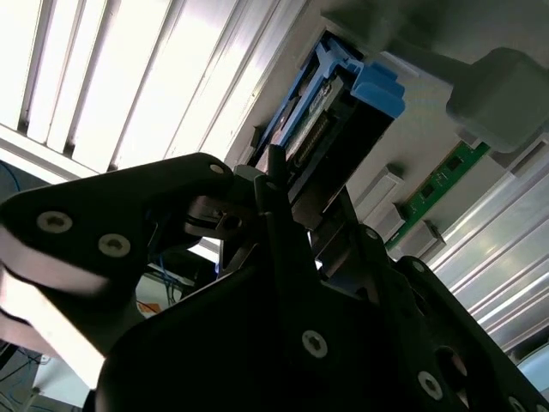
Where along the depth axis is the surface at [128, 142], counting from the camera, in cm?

Looks like 29.1 cm.

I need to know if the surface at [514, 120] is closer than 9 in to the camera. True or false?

true

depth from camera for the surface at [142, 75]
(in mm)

The camera is 261 mm from the surface at [142, 75].

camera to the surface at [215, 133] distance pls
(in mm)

282 mm, roughly.

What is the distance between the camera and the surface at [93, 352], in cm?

Roughly 6.2 cm.

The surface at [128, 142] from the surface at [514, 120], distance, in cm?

About 27.2 cm.

